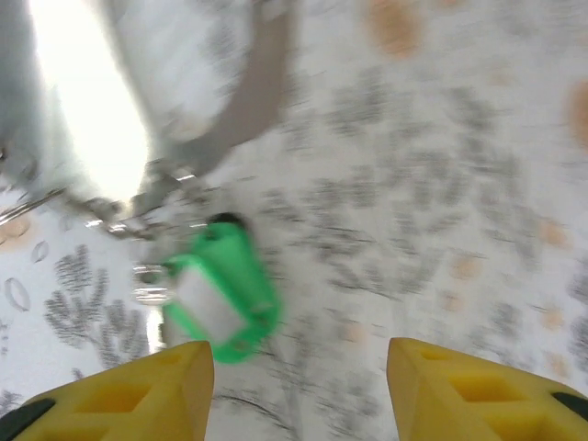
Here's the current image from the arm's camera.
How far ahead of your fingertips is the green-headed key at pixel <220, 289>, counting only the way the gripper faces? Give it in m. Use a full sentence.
Ignoring sideways offset, the green-headed key at pixel <220, 289> is ahead of the fingertips along the tool axis by 0.039 m.
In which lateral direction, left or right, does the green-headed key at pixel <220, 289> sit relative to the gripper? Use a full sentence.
Relative to the end effector, the green-headed key at pixel <220, 289> falls on the left.
